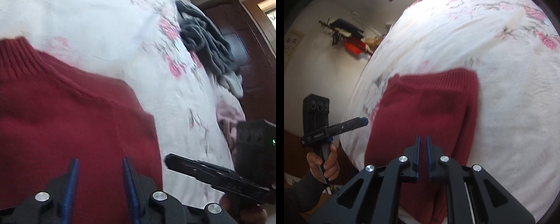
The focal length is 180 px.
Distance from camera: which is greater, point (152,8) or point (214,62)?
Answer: Point (214,62).
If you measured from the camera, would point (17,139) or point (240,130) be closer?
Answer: Point (17,139).
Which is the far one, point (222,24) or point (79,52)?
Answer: Point (222,24).
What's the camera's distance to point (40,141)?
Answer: 147 mm.
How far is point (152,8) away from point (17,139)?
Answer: 749 mm.
